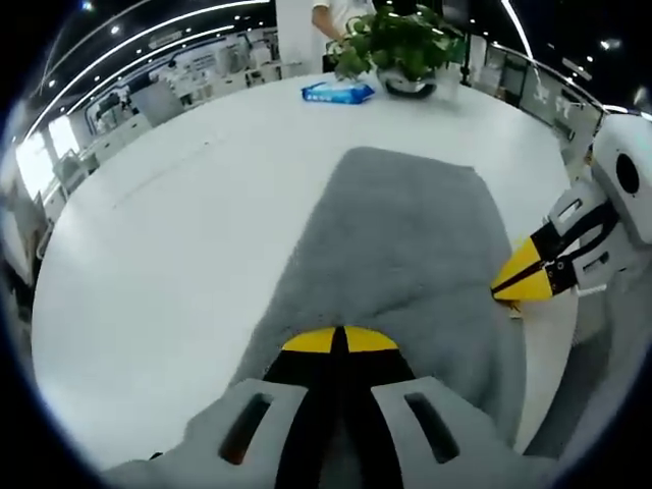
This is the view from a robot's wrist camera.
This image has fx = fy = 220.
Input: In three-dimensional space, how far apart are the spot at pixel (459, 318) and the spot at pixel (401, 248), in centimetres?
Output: 6.6 cm.
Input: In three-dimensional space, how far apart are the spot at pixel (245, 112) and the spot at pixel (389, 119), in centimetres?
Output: 37.0 cm.
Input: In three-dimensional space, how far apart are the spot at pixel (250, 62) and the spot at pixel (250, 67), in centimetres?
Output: 8.9 cm.
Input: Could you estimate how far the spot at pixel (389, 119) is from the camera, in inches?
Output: 15.0 in.
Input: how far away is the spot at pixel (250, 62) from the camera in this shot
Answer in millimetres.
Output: 2213 mm.
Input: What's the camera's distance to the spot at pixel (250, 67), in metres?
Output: 2.264 m.
